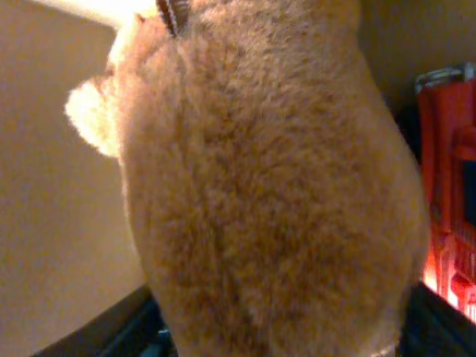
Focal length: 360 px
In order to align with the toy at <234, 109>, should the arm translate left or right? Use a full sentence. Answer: The lateral correction needed for the toy at <234, 109> is to the left.
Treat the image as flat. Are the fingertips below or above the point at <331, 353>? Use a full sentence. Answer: In the image, the fingertips are above the point at <331, 353>.
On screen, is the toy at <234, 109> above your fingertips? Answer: Yes.
